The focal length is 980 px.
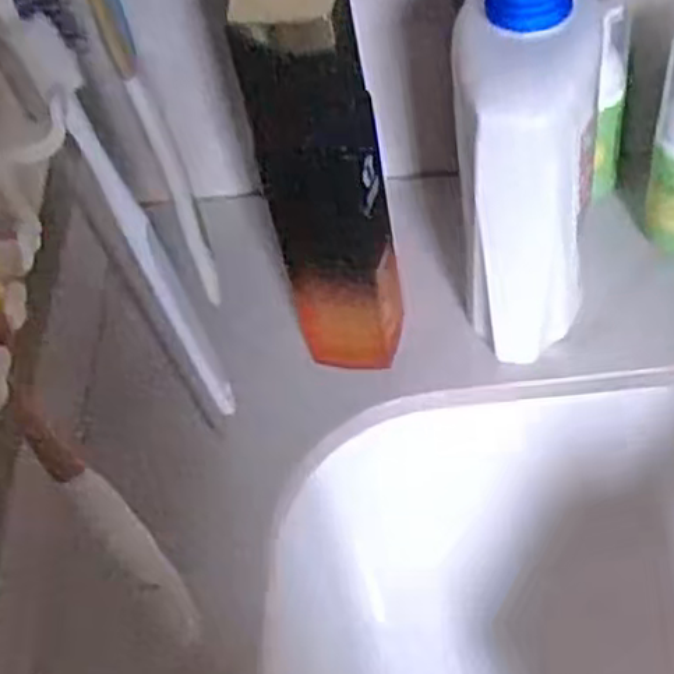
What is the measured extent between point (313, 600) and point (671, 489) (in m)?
0.174

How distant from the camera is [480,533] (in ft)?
1.512

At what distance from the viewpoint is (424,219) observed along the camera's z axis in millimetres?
537

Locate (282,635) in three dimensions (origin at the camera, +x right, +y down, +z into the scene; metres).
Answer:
(-0.024, 0.135, 0.444)

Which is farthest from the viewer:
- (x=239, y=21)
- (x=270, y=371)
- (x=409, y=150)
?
(x=270, y=371)

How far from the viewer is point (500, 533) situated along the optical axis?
1.514 ft

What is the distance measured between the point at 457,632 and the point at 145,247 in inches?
10.55

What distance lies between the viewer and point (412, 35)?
44.0 cm

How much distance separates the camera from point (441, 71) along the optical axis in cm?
46.1

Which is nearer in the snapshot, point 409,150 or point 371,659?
point 371,659

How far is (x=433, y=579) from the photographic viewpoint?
46.2 cm

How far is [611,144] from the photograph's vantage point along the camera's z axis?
46.1 cm

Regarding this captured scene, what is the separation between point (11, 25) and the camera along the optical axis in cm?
22.8

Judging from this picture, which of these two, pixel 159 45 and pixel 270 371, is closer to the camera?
pixel 159 45

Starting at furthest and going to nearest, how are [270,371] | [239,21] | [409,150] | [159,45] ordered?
1. [270,371]
2. [409,150]
3. [159,45]
4. [239,21]

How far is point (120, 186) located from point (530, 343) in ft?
0.674

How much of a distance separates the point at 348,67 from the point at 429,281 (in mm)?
252

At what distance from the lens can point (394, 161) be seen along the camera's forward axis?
1.666 feet

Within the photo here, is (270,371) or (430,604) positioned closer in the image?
(430,604)

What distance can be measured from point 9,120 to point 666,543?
0.357 m

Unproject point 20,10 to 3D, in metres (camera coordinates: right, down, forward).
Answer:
(-0.070, -0.072, 0.229)

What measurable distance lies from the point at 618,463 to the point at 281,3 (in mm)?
255

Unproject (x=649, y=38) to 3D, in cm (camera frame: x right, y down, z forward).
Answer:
(15.5, -14.8, 48.2)
